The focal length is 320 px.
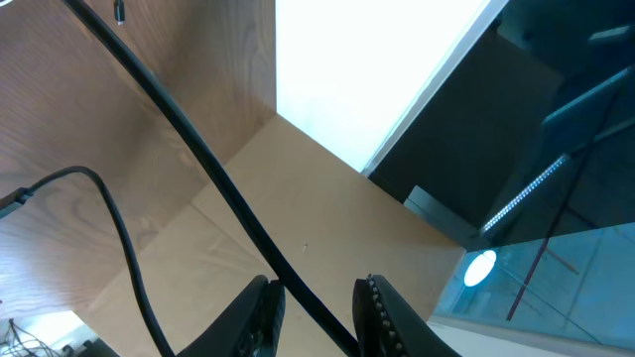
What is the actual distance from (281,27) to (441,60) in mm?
377

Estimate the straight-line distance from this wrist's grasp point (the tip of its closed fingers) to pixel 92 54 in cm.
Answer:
47.1

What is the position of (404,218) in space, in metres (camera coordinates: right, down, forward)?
(0.269, 0.127, 1.026)

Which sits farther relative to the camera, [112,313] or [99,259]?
[112,313]

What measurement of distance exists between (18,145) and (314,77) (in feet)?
1.918

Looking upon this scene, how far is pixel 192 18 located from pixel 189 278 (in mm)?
699

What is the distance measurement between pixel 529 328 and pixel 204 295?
4.747ft

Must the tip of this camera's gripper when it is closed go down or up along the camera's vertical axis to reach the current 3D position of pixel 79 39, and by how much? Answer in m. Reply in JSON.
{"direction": "up", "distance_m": 0.202}

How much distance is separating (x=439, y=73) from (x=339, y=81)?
24.9 centimetres

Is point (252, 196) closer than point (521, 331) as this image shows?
Yes

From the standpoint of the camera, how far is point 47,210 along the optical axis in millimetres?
521

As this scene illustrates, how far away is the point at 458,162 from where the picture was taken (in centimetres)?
116.7

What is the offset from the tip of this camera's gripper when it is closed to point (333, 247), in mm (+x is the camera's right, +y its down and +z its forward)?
(43, 174, 882)

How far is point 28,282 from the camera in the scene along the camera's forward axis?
59.8cm

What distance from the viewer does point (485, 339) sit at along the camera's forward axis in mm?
1663

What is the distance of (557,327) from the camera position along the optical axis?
53.24 inches

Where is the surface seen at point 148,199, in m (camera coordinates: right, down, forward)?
(-0.412, 0.051, 0.770)

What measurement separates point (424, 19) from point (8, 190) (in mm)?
647

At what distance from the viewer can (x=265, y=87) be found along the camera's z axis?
902 millimetres

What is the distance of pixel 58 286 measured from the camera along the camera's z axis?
0.685 meters

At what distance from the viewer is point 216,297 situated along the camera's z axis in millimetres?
910

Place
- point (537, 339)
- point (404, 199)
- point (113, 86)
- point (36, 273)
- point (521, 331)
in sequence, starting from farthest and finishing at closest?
point (521, 331), point (537, 339), point (404, 199), point (36, 273), point (113, 86)

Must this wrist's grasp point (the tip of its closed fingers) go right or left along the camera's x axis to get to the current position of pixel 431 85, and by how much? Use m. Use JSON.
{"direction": "right", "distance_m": 0.210}

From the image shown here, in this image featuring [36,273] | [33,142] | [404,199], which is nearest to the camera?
[33,142]

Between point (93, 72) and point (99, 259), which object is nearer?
point (93, 72)

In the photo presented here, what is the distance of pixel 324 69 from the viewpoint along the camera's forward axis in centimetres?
75.3

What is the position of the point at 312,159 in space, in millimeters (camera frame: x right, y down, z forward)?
(-26, -64, 1064)
